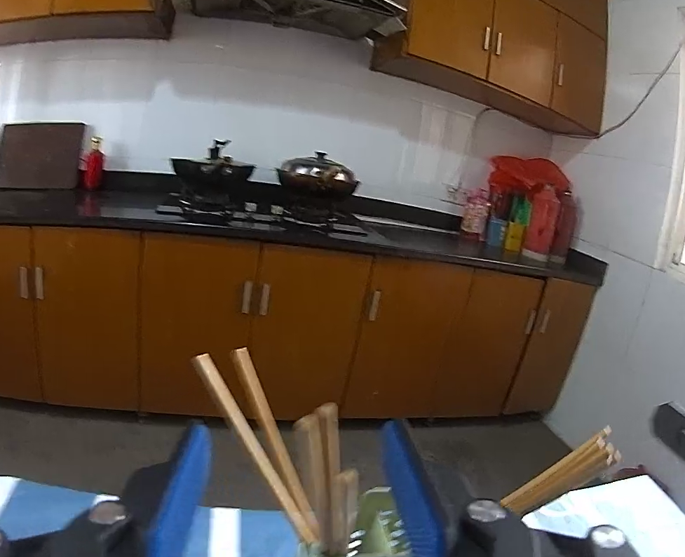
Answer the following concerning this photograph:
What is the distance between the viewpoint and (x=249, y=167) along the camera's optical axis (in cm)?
142.2

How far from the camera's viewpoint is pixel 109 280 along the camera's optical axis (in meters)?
1.176

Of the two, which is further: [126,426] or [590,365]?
[590,365]

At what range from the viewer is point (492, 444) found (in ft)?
5.486

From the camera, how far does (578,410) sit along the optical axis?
1746 mm

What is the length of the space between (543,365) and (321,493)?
185.5 centimetres

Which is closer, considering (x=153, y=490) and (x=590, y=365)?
(x=153, y=490)

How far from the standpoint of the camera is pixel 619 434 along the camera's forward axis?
1.486m

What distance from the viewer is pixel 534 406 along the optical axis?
6.055 feet

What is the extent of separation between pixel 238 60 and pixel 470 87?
38.53 inches

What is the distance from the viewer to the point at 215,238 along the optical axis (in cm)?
124.3

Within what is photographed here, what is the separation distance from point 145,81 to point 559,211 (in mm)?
1867

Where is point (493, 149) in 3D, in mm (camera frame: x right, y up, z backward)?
(768, 657, -2018)

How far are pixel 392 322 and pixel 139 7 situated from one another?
1408 millimetres

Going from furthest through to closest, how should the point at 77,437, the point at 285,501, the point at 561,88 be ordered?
the point at 561,88, the point at 77,437, the point at 285,501

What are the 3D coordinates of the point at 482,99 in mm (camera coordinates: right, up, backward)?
(665, 848, -1833)

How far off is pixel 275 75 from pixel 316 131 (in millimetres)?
300

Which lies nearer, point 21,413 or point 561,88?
point 21,413

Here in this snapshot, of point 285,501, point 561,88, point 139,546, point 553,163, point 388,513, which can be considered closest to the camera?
point 139,546

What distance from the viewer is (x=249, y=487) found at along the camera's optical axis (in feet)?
3.883

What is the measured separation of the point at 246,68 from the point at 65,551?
1.844 meters

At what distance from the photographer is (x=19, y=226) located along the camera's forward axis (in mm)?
1039

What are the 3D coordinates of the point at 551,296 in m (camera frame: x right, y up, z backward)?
(0.882, -0.055, -1.663)
